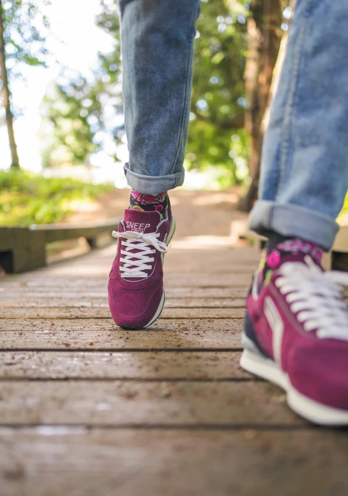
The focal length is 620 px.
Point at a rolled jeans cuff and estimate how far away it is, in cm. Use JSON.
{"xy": [293, 223], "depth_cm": 93.1}
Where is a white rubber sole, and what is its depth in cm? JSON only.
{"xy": [163, 295], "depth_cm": 120.7}
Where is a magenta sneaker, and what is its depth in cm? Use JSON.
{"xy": [139, 267], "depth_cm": 116.8}
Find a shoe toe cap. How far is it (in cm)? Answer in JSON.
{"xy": [134, 304], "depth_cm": 114.8}
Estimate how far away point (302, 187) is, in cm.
93.2
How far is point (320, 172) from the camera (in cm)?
92.7
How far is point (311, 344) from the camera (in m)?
0.85
